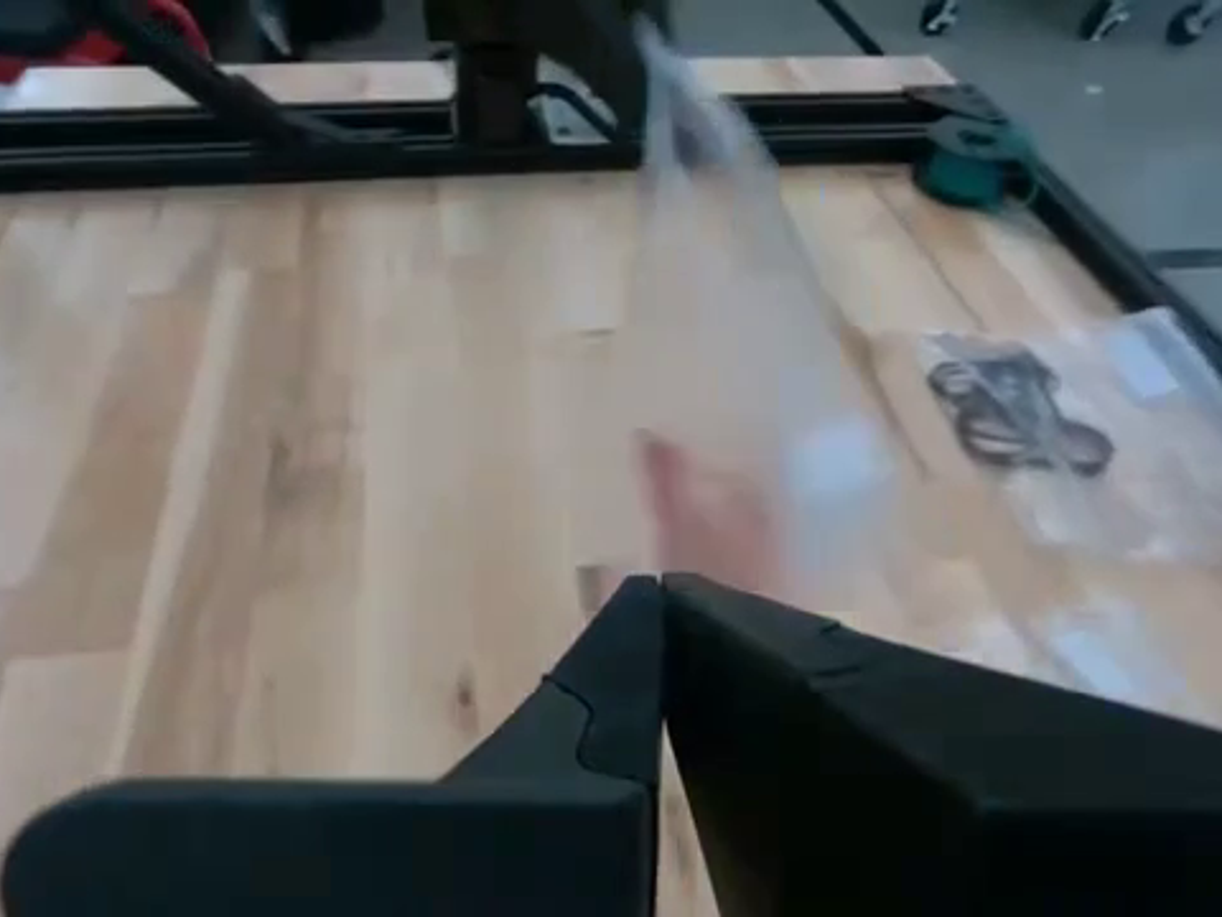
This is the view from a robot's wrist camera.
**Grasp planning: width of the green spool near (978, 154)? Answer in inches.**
2.1 inches.

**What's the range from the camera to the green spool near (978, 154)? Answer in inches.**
21.6 inches.

